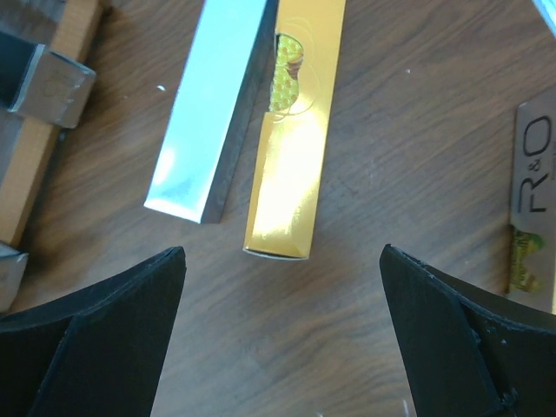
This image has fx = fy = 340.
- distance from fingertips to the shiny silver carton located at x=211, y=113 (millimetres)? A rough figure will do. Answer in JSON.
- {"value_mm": 108}
